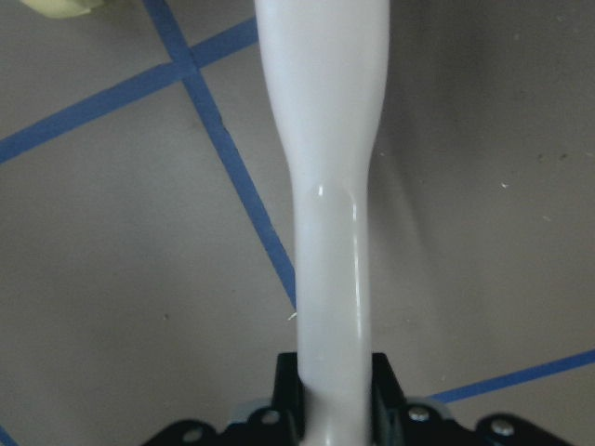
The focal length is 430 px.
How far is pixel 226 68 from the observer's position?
19.9 cm

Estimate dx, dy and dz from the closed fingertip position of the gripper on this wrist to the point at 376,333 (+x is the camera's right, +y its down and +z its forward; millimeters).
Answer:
(34, 7, 96)

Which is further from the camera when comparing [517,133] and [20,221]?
[20,221]

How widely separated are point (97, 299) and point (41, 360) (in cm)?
6.6

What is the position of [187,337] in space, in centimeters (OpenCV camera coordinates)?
(-6.8, 6.9, 26.3)

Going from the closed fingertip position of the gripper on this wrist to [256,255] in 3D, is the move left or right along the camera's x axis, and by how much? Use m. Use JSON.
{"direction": "left", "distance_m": 0.036}

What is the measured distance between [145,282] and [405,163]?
0.158 m

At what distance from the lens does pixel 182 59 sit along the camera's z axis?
0.651 ft

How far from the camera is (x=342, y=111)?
0.121 metres

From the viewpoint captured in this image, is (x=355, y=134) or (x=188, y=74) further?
(x=188, y=74)

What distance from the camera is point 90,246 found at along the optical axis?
0.239 m

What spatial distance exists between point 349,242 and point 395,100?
0.105 metres

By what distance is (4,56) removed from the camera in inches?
7.88

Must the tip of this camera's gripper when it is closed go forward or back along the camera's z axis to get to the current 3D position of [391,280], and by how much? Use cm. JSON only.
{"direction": "forward", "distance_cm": 8.1}

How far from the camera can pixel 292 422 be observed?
0.117 metres

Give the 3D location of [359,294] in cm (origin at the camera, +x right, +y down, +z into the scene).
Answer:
(1.8, 2.0, 12.6)

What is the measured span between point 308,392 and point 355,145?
0.074 meters

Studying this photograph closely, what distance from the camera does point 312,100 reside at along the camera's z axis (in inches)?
4.77

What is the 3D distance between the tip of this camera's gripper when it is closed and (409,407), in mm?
48

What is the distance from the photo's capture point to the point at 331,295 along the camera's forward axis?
0.125m

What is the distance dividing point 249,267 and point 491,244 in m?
0.132

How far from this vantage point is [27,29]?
0.195 meters

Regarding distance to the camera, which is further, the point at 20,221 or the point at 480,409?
the point at 480,409

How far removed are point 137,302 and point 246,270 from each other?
0.070 m

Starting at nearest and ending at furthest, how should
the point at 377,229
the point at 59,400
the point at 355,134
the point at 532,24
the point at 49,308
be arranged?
the point at 355,134 → the point at 532,24 → the point at 377,229 → the point at 49,308 → the point at 59,400

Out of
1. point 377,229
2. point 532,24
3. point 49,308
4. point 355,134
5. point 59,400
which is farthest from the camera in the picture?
point 59,400

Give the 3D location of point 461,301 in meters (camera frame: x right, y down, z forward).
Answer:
(0.093, 0.044, 0.246)
